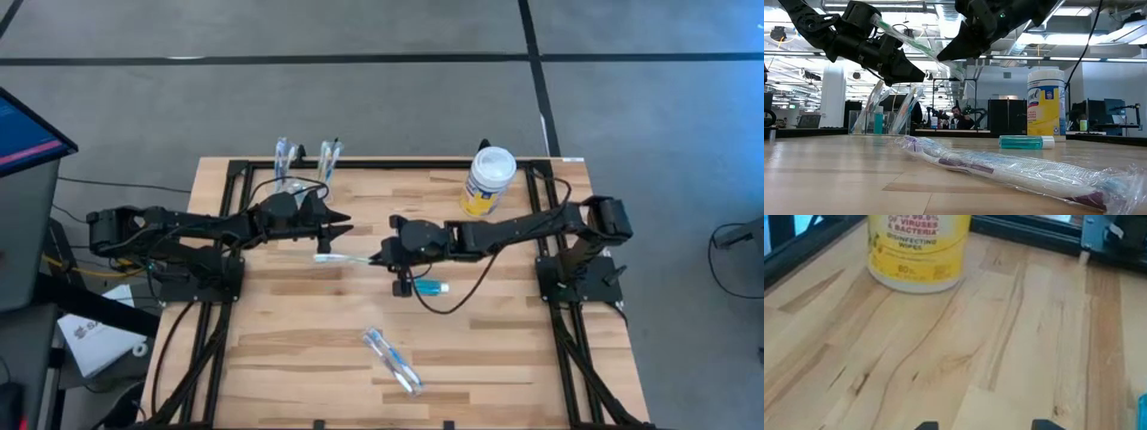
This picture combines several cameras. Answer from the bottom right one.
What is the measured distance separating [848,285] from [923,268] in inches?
3.34

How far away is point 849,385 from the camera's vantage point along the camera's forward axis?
0.33m

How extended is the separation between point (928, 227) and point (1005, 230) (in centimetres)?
22.5

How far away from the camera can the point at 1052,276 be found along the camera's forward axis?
1.789ft

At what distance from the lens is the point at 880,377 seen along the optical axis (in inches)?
13.66

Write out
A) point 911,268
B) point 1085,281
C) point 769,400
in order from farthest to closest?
point 1085,281 > point 911,268 > point 769,400

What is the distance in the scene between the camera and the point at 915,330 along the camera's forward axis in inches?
16.04

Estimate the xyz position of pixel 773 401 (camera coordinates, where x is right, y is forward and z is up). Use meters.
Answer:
(-0.134, 0.309, -0.058)

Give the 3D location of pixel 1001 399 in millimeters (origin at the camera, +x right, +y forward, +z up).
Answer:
(37, 345, -63)

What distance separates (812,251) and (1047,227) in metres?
0.34

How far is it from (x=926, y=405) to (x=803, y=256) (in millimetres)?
261

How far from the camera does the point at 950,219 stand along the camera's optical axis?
0.43m

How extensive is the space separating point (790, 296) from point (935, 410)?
20.5 cm

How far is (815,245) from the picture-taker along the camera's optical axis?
51.4cm

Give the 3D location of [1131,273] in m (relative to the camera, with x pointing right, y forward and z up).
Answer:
(0.237, 0.585, 0.065)

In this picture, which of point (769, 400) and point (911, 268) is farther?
point (911, 268)

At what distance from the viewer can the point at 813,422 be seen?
0.975 feet

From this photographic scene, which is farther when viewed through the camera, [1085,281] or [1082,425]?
[1085,281]

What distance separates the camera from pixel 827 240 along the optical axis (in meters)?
0.53

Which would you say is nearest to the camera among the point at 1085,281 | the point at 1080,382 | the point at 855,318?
the point at 1080,382

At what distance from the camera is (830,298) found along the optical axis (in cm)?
43.4

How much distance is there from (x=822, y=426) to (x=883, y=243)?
0.699 ft

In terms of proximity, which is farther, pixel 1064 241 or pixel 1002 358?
pixel 1064 241
